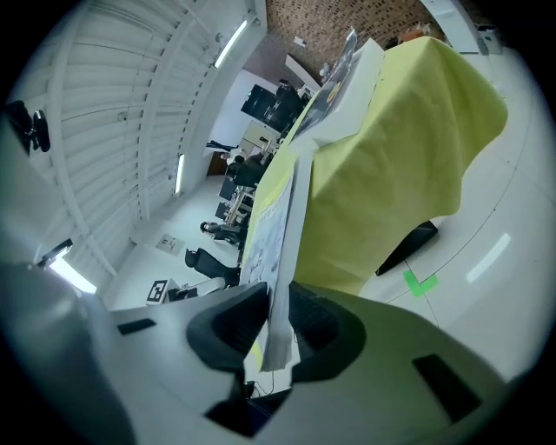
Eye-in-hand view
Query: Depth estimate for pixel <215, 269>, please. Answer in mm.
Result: 1566 mm.
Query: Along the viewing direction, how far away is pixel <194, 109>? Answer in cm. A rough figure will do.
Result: 245 cm.
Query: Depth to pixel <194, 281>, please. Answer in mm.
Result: 2504 mm.
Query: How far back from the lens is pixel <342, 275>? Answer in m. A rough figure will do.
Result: 0.31 m.
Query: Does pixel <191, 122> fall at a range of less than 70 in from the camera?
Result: No.
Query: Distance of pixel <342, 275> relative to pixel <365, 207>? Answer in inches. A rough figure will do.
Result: 8 in.
